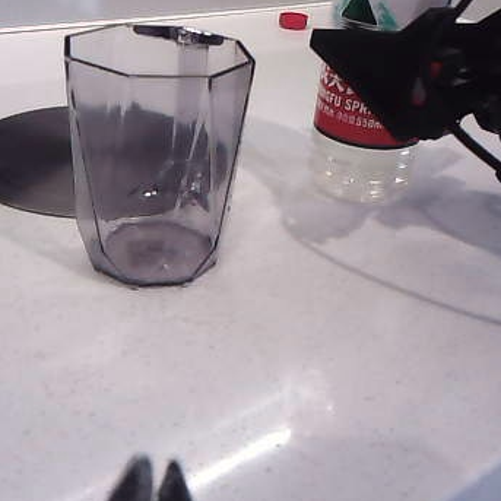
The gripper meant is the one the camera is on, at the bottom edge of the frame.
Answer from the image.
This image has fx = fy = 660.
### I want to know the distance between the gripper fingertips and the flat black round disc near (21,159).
33.9 centimetres

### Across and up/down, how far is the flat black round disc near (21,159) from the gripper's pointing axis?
left 11.6 centimetres, down 8.6 centimetres

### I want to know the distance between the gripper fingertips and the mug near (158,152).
18.7 centimetres

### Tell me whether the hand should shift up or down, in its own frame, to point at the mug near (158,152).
down

